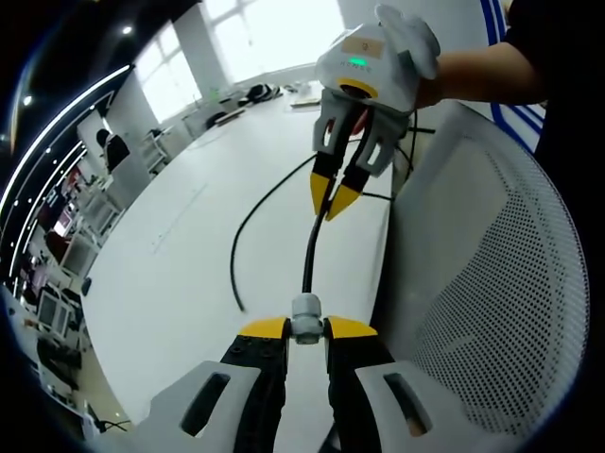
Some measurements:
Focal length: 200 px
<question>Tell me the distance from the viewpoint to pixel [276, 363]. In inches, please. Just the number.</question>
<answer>2.4</answer>
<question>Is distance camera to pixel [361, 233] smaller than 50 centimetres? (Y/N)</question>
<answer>Y.</answer>
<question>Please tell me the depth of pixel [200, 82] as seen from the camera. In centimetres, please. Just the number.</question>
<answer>195.6</answer>
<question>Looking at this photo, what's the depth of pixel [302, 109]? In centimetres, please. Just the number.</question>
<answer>89.9</answer>
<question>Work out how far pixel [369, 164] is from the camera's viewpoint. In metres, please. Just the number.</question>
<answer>0.166</answer>
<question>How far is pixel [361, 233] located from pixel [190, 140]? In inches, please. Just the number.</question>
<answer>138.8</answer>
